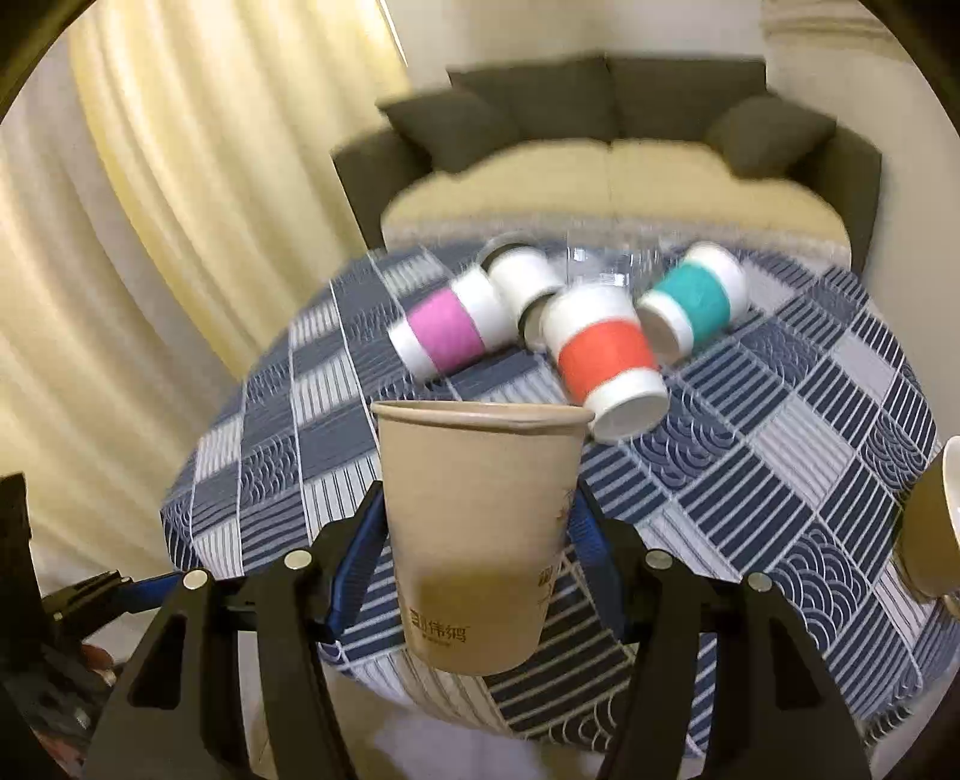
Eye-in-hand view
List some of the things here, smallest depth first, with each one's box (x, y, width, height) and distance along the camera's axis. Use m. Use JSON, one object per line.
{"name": "white red paper cup", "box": [542, 283, 128, 160], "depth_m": 0.222}
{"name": "white teal paper cup", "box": [637, 242, 112, 122], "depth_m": 0.231}
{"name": "clear plastic container", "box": [562, 241, 103, 60], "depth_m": 0.267}
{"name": "white red paper cup", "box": [388, 266, 129, 116], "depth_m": 0.281}
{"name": "white red paper cup", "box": [480, 238, 83, 112], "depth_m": 0.289}
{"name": "dark gray cushion", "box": [331, 128, 100, 121], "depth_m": 0.789}
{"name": "dark gray cushion", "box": [378, 86, 143, 87], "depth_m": 0.815}
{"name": "dark gray cushion", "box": [449, 56, 169, 86], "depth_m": 0.840}

